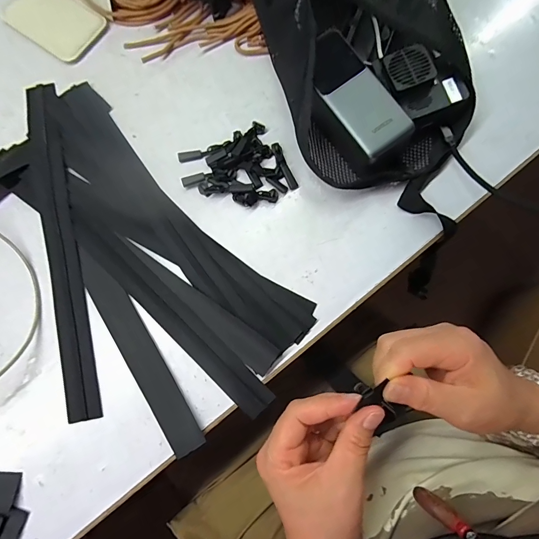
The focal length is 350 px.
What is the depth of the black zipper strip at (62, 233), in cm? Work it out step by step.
Edge pixels: (36, 85), (83, 420)
True span ~ 33.4 cm
Span in the image = sqrt((83 - 36)**2 + (420 - 85)**2) = 338 px
Distance = focal length * true span / span in the image = 350 * 33.4 / 338 = 34.6 cm
